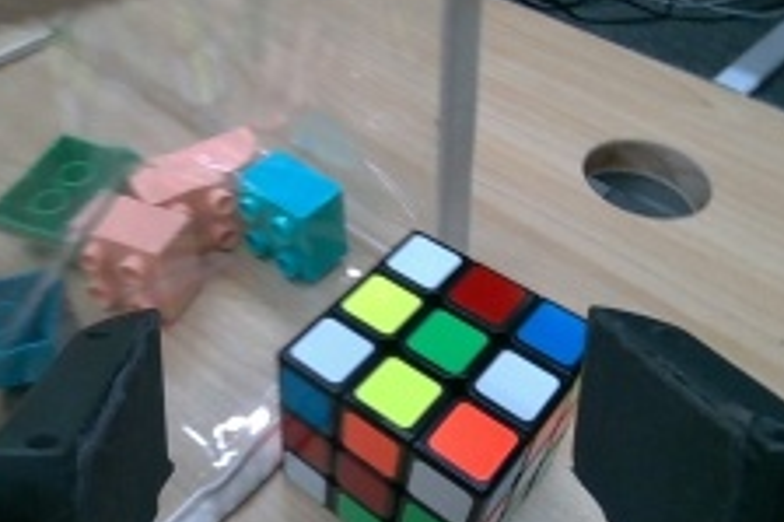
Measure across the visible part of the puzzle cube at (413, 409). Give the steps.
Physical size: about 7.5 cm
Edge pixels: (336, 513), (510, 281)
Apparent size = sqrt((510 - 336)^2 + (513 - 281)^2) = 290 px
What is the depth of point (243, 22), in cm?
37.8
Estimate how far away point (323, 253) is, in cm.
25.7
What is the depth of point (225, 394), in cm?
23.3
